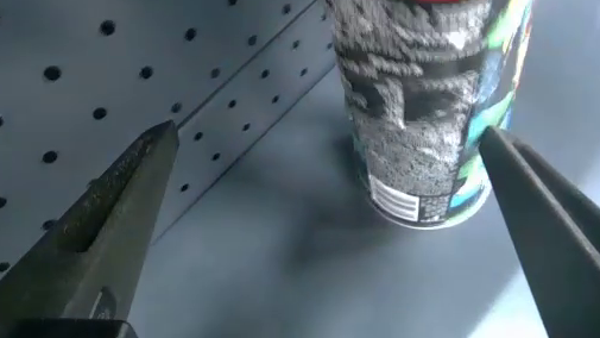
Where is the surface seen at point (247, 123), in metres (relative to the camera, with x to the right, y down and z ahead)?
(-0.031, -0.027, 0.229)

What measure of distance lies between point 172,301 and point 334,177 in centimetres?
11.2

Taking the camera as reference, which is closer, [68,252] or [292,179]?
[68,252]

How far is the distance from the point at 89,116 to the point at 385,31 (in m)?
0.120

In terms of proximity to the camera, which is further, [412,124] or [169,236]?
[169,236]

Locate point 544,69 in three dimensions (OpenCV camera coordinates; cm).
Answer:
(15.0, -6.1, 23.9)

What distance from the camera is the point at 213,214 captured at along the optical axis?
231 millimetres

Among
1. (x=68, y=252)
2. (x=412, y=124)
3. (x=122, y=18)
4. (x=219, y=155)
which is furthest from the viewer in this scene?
(x=219, y=155)

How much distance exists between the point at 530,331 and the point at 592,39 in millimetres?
185

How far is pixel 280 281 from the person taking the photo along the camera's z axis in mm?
206

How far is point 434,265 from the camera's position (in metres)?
0.197

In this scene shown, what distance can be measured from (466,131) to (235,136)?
0.139 metres

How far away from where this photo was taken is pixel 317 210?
0.221 m

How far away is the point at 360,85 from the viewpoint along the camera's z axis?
0.375 feet

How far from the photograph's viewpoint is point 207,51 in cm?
17.8

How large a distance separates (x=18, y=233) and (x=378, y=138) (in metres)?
0.148

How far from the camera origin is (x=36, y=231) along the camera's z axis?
16.4 centimetres

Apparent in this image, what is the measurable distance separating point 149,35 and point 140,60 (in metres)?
0.011

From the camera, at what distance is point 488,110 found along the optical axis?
11.5cm

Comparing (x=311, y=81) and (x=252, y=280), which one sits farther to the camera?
(x=311, y=81)

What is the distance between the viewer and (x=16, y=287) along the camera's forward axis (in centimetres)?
7.0

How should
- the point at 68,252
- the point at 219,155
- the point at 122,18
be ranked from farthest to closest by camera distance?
the point at 219,155, the point at 122,18, the point at 68,252

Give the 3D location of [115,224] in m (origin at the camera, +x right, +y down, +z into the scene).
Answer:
(-0.040, 0.012, 0.084)
